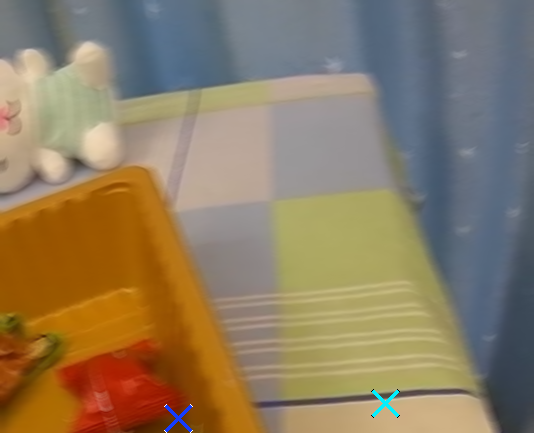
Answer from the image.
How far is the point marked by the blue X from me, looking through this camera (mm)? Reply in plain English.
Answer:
That's 256 millimeters.
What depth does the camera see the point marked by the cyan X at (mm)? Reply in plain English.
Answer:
265 millimeters from the camera.
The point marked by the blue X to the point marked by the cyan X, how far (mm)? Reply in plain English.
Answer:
Roughly 97 millimeters in a straight line.
